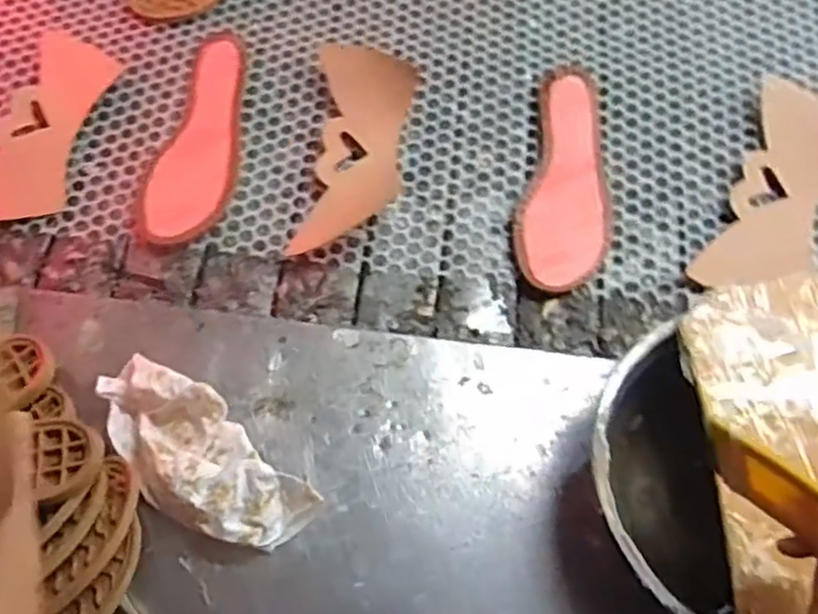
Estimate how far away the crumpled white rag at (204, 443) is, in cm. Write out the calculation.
Edges: (103, 375), (276, 549)
Real size ≈ 16.7 cm
Size in the image = √((276 - 103)² + (549 - 375)²) = 245 px
Focal length ≈ 690 px
Depth = focal length · real size / size in the image = 690 · 16.7 / 245 = 47.0 cm
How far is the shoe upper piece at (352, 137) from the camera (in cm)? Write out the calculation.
Edges: (364, 46), (326, 247)
Real size ≈ 17.8 cm
Size in the image = √((364 - 326)² + (247 - 46)²) = 205 px
Depth = focal length · real size / size in the image = 690 · 17.8 / 205 = 59.9 cm
